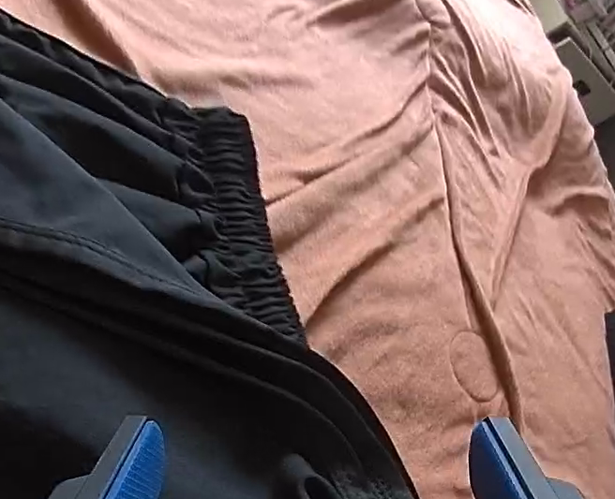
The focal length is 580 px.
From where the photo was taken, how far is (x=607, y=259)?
0.670 m

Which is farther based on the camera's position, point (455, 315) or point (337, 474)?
point (455, 315)

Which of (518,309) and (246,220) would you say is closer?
(246,220)

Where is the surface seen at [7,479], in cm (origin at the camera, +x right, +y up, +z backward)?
(-7.8, -5.9, -12.8)

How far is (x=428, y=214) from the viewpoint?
1.371ft

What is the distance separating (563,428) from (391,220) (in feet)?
0.767

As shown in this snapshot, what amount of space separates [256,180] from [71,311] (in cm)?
11.5

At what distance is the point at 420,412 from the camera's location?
1.048ft

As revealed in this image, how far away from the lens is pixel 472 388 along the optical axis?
36.4cm

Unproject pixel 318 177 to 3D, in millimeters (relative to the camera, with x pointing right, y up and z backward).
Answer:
(6, 43, -344)

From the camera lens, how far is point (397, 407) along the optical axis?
30.9cm

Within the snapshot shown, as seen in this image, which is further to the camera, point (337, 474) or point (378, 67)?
point (378, 67)

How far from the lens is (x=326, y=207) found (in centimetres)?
33.7

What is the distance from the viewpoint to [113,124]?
0.209m

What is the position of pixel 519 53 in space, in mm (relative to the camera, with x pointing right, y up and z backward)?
(262, 245, -656)

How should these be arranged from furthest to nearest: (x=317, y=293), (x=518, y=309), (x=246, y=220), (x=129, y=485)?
(x=518, y=309) → (x=317, y=293) → (x=246, y=220) → (x=129, y=485)

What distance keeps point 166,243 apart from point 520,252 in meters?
0.389

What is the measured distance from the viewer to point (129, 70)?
0.906 ft

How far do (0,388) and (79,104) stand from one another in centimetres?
12.8

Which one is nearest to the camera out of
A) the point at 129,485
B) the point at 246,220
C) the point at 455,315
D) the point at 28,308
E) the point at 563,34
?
the point at 129,485

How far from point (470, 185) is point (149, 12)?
11.84 inches

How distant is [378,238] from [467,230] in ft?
0.417

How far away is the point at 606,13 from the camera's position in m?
1.406
